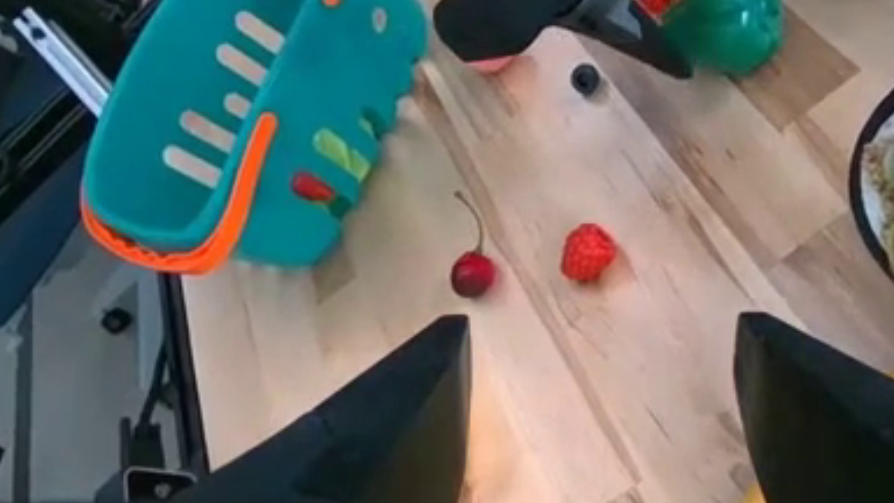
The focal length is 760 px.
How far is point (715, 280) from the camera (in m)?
0.325
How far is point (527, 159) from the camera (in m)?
0.404
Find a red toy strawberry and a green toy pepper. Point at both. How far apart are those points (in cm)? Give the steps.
Red toy strawberry: at (590, 250), depth ≈ 34.5 cm
Green toy pepper: at (725, 24), depth ≈ 33.1 cm
Gap in the image plane ≈ 11.5 cm
Depth gap = 34.5 - 33.1 = 1.4 cm
Distance = √(gap in the image plane² + depth gap²) = √(11.5² + 1.4²) = 11.6 cm
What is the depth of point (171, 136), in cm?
48.8
